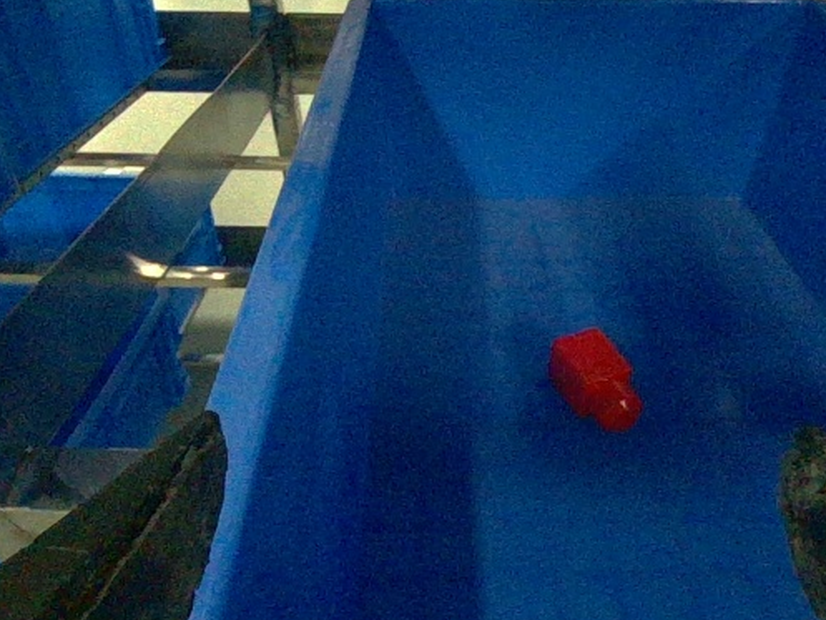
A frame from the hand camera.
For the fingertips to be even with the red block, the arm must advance 219mm.
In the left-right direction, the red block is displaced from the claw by 71mm to the right.
